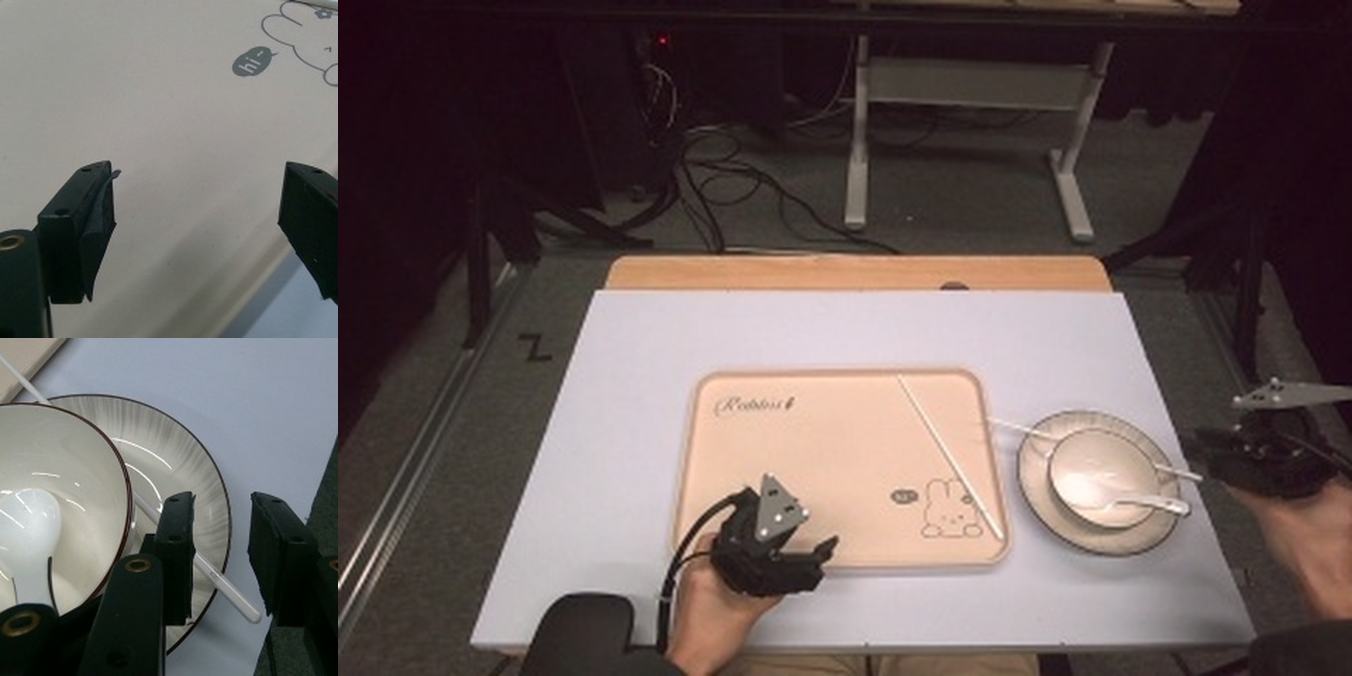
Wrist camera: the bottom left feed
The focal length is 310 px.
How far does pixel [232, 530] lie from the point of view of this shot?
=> approximately 21.1 centimeters
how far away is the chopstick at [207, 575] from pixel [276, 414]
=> approximately 15.4 centimeters
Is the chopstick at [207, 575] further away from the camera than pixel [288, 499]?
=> no
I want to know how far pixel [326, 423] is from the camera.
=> approximately 24.4 centimeters
